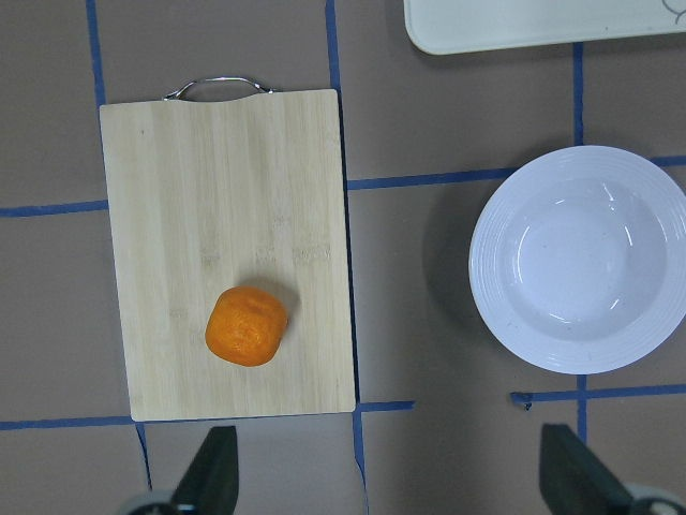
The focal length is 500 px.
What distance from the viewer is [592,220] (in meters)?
0.497

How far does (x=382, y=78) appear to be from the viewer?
49.5 cm

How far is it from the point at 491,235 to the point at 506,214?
0.081 feet

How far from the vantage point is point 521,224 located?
19.26 inches

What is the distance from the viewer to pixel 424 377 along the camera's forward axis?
0.531 meters

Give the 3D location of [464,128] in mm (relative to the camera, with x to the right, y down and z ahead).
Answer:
(119, -132, 499)

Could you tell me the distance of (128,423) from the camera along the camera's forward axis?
547mm

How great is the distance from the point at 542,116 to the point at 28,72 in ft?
1.716

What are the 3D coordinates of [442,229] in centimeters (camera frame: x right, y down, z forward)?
(9.9, -3.1, 51.2)

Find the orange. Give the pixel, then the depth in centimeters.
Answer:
(245, 326), 45.1 centimeters

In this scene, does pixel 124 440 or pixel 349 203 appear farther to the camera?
pixel 124 440

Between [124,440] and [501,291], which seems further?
[124,440]

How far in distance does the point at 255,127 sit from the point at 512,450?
434mm

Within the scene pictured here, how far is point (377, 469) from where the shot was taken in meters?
0.544

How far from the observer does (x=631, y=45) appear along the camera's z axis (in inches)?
19.06

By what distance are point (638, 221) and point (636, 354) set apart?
0.431 feet

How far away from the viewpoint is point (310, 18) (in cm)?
49.0
